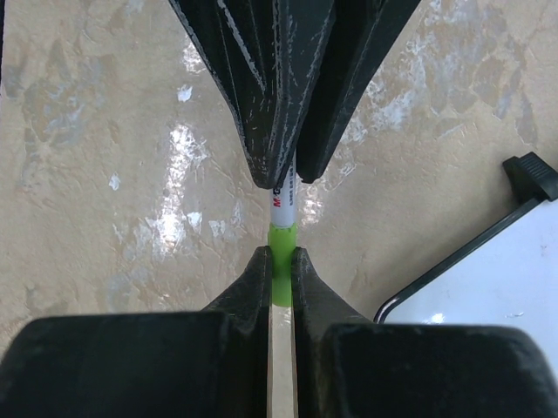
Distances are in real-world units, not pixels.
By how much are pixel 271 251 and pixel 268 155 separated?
0.150ft

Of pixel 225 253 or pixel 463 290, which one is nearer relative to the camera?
pixel 463 290

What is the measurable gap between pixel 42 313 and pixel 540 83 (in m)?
0.356

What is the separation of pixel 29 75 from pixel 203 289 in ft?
0.545

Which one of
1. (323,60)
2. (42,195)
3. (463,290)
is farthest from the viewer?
(42,195)

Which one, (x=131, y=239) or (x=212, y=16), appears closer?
(x=212, y=16)

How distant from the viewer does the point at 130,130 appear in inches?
8.21

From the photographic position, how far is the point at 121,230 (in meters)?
0.216

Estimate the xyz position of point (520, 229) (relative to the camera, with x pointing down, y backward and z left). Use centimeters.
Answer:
(0.9, -19.4, -13.4)

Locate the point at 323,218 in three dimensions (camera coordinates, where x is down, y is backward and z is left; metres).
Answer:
(0.002, -0.222, -0.024)

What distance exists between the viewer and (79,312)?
0.221 metres

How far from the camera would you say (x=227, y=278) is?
0.223 meters

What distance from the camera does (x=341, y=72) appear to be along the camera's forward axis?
94mm

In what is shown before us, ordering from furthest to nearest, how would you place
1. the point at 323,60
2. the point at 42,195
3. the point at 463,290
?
the point at 42,195, the point at 463,290, the point at 323,60

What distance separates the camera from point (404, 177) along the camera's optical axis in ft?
0.729

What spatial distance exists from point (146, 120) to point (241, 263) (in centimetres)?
10.7

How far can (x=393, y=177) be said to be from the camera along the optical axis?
0.222 meters

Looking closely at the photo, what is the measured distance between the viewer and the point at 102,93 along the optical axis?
205 mm

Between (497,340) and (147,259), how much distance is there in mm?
216

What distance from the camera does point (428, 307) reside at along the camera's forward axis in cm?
19.1

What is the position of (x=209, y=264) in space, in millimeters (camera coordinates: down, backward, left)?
(32, -222, 49)

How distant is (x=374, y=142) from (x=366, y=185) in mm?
28
